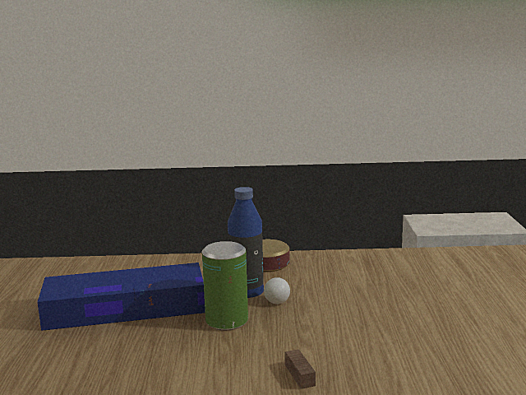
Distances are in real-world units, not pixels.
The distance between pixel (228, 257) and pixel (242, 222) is 11.8 cm.
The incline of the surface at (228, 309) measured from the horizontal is 90°.
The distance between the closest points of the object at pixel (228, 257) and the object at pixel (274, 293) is 4.6 cm.
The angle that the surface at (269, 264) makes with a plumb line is 0°.
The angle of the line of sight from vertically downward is 73°.
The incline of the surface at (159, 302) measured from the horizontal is 90°.
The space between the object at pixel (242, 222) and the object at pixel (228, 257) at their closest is 5.3 cm.
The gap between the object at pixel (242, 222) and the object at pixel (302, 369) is 22.0 cm.
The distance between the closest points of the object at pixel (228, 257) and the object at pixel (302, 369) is 12.4 cm.
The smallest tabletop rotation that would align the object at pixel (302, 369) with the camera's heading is 17°.
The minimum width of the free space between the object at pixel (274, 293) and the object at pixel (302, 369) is 16.8 cm.
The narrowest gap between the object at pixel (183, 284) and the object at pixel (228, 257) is 1.4 cm.
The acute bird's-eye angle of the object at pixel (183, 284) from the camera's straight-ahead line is 80°.
